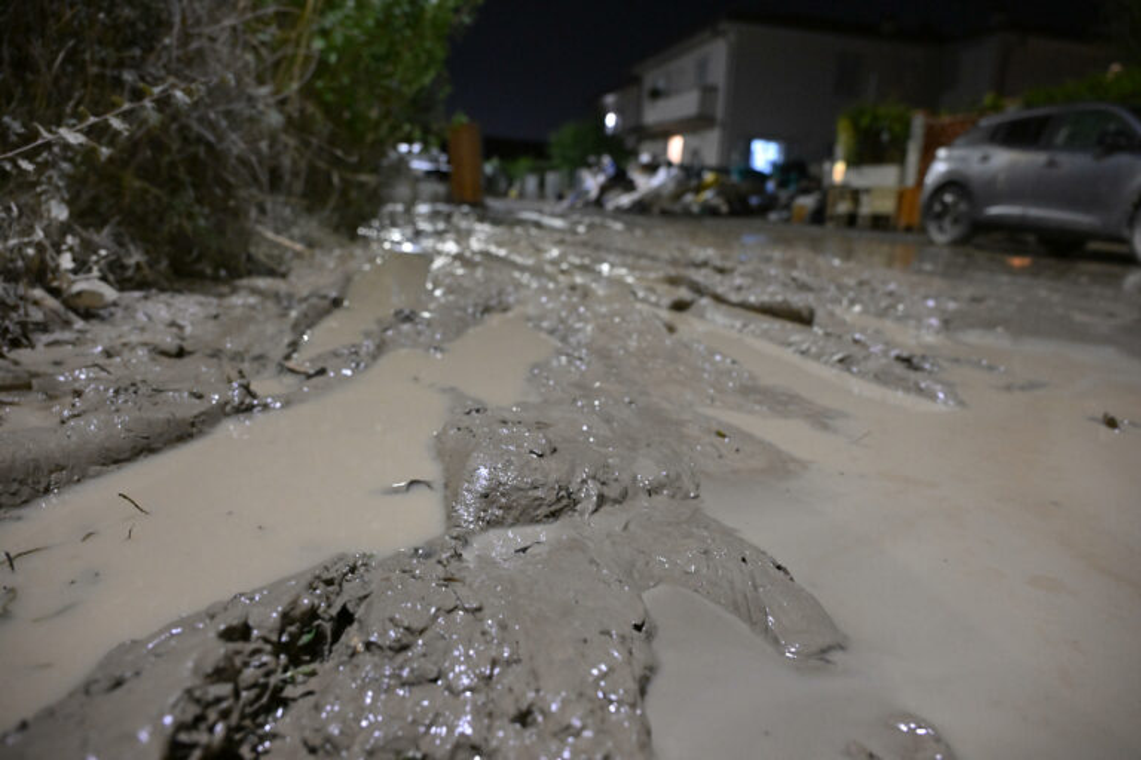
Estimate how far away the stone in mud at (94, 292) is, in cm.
309.9
